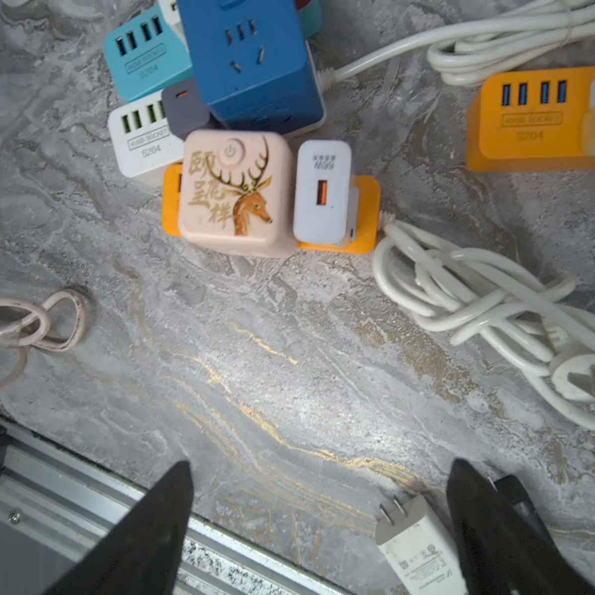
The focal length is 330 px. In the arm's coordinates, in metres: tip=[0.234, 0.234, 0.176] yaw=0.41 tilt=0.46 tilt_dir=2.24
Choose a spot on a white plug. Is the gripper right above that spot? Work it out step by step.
White plug: pixel (326, 193)
Where the gripper would land: (354, 357)
Offset right in the picture ≈ -0.012 m
Offset up in the picture ≈ 0.098 m
Picture right, in the arm's axes = (cos(yaw), sin(yaw)) = (cos(0.41), sin(0.41)) = (0.917, 0.399)
Picture up, in the arm's axes = (-sin(yaw), cos(yaw)) = (-0.399, 0.917)
Move = offset right · picture right + offset up · picture up = -0.012 · (0.917, 0.399) + 0.098 · (-0.399, 0.917) = (-0.050, 0.085) m
Goal = tip + move = (0.234, 0.234) + (-0.050, 0.085) = (0.184, 0.319) m
Distance to move = √((-0.050)² + 0.085²) = 0.099 m
Lined up (within 0.02 m)? 0.099 ≥ 0.02, so no
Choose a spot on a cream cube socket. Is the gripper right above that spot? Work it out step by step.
Cream cube socket: pixel (236, 187)
Where the gripper would land: (354, 357)
Offset right in the picture ≈ -0.058 m
Offset up in the picture ≈ 0.100 m
Picture right, in the arm's axes = (cos(yaw), sin(yaw)) = (cos(0.41), sin(0.41)) = (0.917, 0.399)
Picture up, in the arm's axes = (-sin(yaw), cos(yaw)) = (-0.399, 0.917)
Move = offset right · picture right + offset up · picture up = -0.058 · (0.917, 0.399) + 0.100 · (-0.399, 0.917) = (-0.093, 0.069) m
Goal = tip + move = (0.234, 0.234) + (-0.093, 0.069) = (0.141, 0.303) m
Distance to move = √((-0.093)² + 0.069²) = 0.116 m
Lined up (within 0.02 m)? 0.116 ≥ 0.02, so no
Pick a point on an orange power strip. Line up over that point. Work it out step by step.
Orange power strip: pixel (531, 106)
Where the gripper would land: (354, 357)
Offset right in the picture ≈ 0.110 m
Offset up in the picture ≈ 0.156 m
Picture right, in the arm's axes = (cos(yaw), sin(yaw)) = (cos(0.41), sin(0.41)) = (0.917, 0.399)
Picture up, in the arm's axes = (-sin(yaw), cos(yaw)) = (-0.399, 0.917)
Move = offset right · picture right + offset up · picture up = 0.110 · (0.917, 0.399) + 0.156 · (-0.399, 0.917) = (0.039, 0.187) m
Goal = tip + move = (0.234, 0.234) + (0.039, 0.187) = (0.273, 0.421) m
Distance to move = √(0.039² + 0.187²) = 0.191 m
Lined up before moving (within 0.02 m)? 0.191 ≥ 0.02, so no
